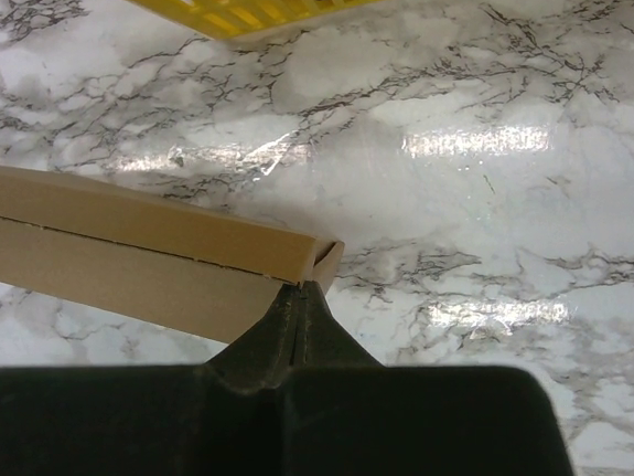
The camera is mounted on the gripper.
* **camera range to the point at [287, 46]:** 0.275 metres
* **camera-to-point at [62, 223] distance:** 0.171 metres
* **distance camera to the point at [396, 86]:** 0.268 metres
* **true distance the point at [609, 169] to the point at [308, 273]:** 0.212 metres
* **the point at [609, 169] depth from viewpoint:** 0.257 metres
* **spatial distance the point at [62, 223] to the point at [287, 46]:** 0.176 metres
